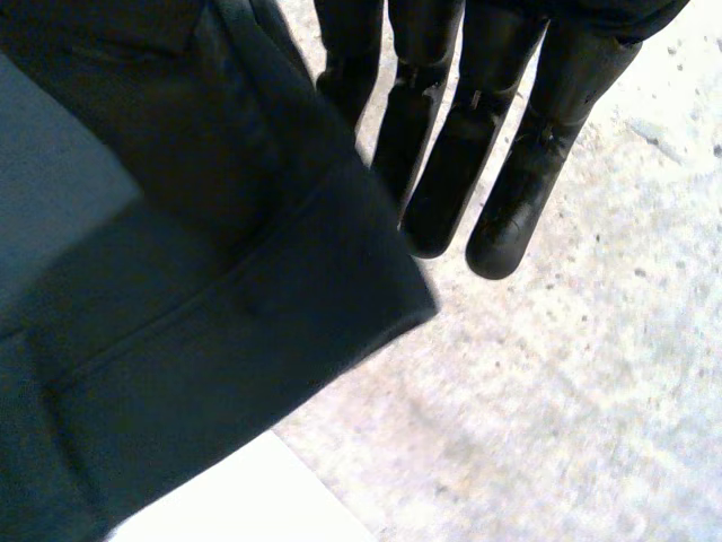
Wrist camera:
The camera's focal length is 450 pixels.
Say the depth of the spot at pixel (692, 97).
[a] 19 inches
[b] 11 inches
[a]
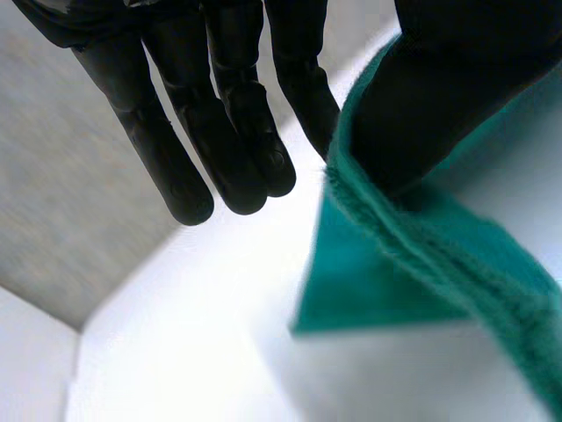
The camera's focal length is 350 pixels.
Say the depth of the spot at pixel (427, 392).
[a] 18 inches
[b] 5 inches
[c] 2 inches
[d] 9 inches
[d]
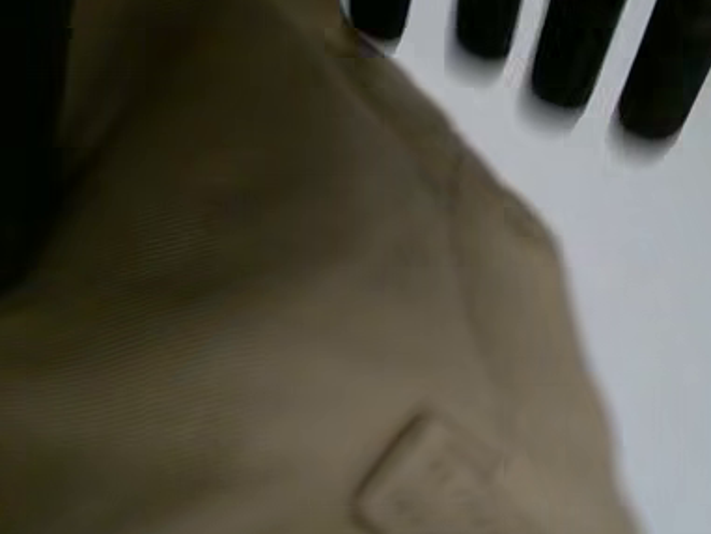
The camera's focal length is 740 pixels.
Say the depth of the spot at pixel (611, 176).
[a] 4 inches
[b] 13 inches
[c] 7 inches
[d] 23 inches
[b]
